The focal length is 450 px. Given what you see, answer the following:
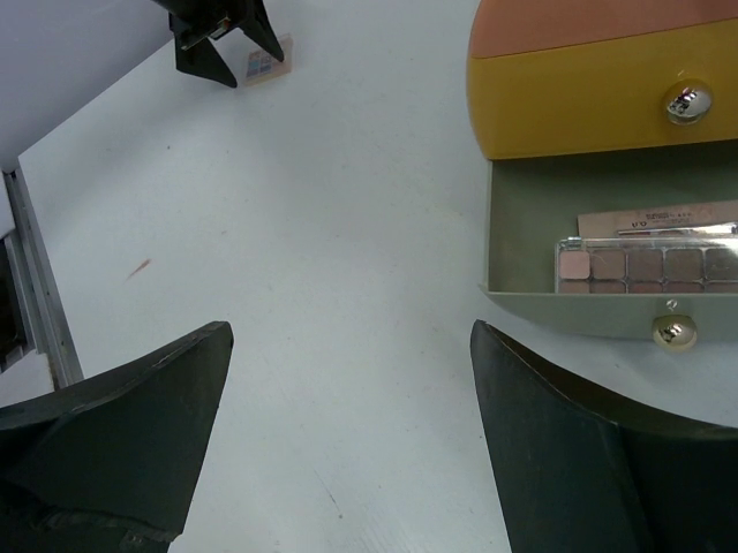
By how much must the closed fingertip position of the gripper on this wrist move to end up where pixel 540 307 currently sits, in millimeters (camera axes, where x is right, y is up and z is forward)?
(109, 2, 122)

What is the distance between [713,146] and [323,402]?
349mm

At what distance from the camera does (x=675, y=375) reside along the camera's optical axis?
0.299 metres

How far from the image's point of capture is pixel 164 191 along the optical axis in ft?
1.851

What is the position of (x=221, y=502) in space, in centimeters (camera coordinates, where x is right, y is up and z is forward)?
(-11.7, -17.5, 35.6)

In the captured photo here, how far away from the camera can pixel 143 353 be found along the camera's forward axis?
1.488ft

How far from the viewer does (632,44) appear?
8.71 inches

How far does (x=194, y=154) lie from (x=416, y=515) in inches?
19.53

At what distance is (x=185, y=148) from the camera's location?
594 millimetres

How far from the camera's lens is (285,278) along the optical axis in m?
0.440

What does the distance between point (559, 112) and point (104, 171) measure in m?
0.610

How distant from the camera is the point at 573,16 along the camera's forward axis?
0.216 m

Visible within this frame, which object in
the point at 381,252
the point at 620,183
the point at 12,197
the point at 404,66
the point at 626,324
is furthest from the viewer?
the point at 12,197

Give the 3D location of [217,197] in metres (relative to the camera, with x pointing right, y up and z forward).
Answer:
(-0.178, 0.101, 0.527)

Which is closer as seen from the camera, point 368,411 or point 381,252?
point 368,411

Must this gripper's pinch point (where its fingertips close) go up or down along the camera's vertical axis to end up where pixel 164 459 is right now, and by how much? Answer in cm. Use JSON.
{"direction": "down", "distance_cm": 2.4}

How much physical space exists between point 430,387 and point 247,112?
17.23 inches

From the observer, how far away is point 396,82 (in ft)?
1.710

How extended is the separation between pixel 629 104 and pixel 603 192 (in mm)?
104

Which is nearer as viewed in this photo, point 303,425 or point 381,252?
point 303,425

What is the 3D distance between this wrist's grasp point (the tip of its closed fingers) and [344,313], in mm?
253

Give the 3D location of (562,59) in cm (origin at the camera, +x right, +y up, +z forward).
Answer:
(10.1, 11.8, 23.5)

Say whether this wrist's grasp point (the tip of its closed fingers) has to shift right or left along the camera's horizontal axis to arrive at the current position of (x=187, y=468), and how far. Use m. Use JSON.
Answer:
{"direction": "left", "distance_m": 0.041}

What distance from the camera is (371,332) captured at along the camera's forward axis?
385 mm

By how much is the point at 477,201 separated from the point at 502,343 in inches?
12.24

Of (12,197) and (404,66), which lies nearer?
(404,66)

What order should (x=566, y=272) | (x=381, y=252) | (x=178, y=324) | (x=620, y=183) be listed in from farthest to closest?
(x=178, y=324)
(x=381, y=252)
(x=620, y=183)
(x=566, y=272)
